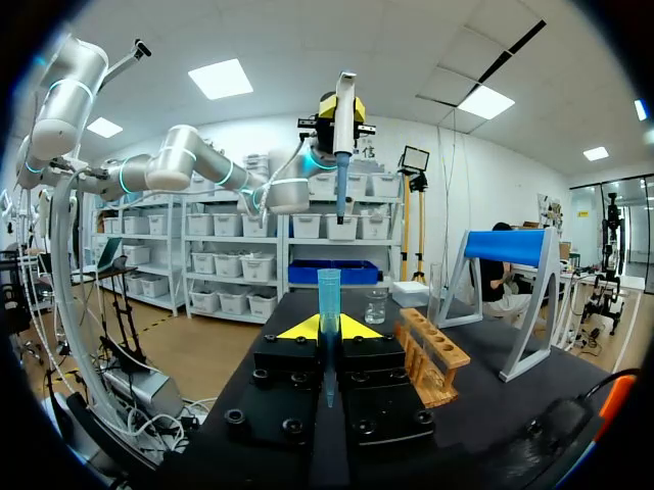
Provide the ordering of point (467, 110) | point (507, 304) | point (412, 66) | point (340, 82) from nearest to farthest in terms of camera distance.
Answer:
1. point (340, 82)
2. point (507, 304)
3. point (412, 66)
4. point (467, 110)

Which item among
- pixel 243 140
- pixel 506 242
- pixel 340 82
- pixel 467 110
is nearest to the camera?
pixel 340 82

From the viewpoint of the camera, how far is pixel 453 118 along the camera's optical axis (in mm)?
2273

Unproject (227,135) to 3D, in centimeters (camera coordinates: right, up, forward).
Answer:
(-146.0, 145.2, 253.4)

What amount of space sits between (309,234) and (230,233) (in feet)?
2.69

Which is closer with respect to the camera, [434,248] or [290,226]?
[290,226]

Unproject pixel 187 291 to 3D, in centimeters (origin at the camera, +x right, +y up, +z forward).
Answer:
(-162.5, -60.1, 199.6)

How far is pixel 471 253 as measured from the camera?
0.46 metres

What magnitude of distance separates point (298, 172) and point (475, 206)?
3.04 metres

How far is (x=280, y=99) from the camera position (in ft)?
7.17

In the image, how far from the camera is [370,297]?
57.4 cm

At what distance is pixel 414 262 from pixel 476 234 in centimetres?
218.3

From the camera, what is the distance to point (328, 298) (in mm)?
95

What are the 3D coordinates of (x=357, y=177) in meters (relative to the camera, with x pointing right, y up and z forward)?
(0.256, 0.606, 2.067)

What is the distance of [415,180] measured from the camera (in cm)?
216.6

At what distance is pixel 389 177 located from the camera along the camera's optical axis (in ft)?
6.64

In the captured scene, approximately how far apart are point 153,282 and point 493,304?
12.274 ft

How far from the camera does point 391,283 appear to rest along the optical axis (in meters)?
2.09

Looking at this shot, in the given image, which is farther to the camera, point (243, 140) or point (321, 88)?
point (243, 140)

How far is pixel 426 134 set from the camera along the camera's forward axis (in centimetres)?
257.9

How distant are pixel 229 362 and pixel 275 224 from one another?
140.3cm

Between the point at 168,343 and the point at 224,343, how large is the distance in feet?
1.88

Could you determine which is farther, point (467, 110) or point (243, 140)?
point (243, 140)
